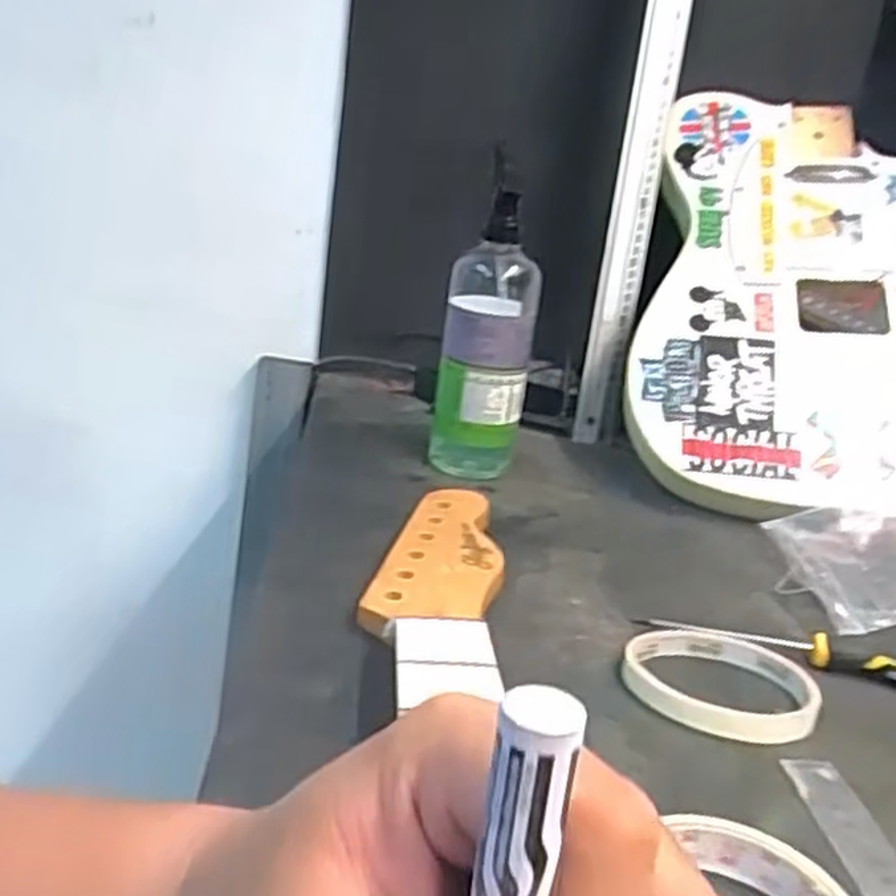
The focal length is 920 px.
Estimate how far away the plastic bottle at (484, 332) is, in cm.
68.3
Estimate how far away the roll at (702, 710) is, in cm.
46.1
